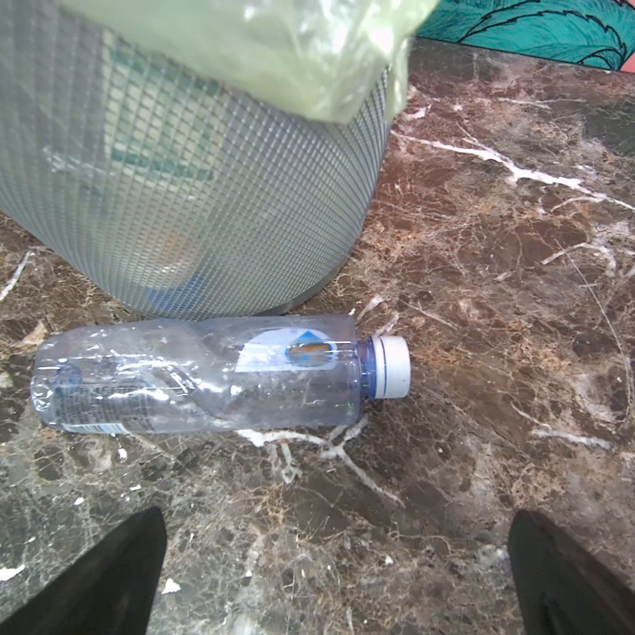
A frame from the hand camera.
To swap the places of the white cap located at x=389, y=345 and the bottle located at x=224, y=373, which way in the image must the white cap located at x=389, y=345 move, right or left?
Left.
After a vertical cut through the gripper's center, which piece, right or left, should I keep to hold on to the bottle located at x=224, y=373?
Left.
